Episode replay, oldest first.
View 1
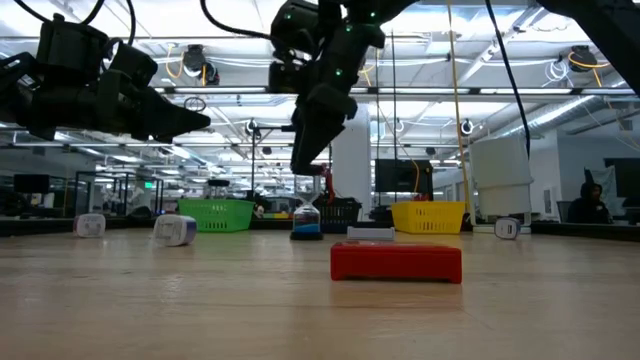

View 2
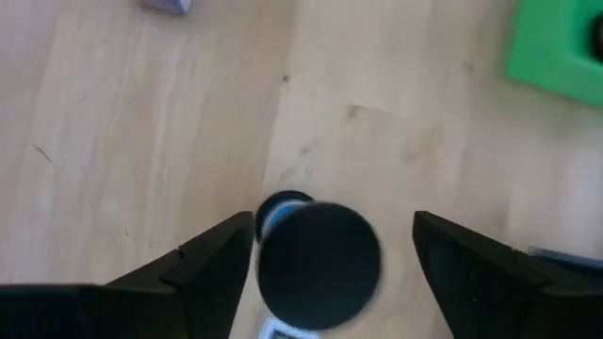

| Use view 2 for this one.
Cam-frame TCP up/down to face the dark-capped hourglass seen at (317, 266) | Down |
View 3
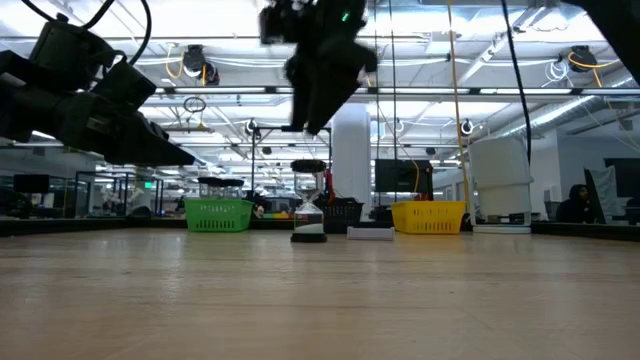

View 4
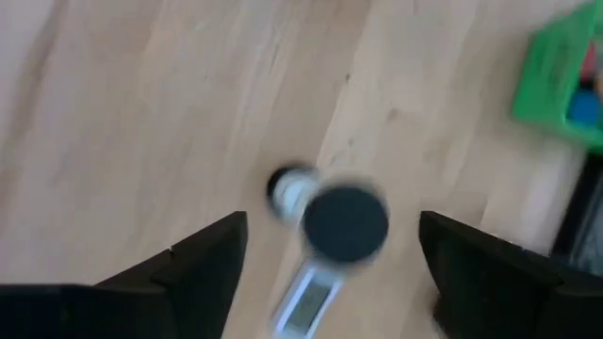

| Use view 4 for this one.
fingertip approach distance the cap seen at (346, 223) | 34 millimeters |
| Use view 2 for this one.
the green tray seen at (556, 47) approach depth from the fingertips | 111 millimeters |
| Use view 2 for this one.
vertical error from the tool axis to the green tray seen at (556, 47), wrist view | Up 62 millimeters |
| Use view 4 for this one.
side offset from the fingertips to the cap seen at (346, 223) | Right 10 millimeters |
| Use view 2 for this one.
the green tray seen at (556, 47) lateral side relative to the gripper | Right |
